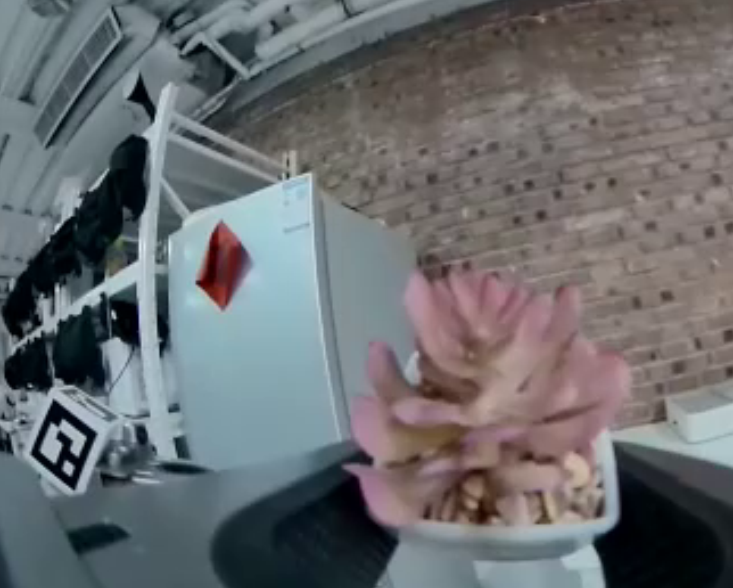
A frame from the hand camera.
Along the camera's viewing axis, the point at (690, 279) is 732mm out.
The depth of the point at (235, 51) is 1655mm.
Seen from the camera, the point at (297, 203) lies at a depth of 720mm.
In this photo, of the point at (331, 87) and the point at (196, 233), the more distant one is the point at (331, 87).
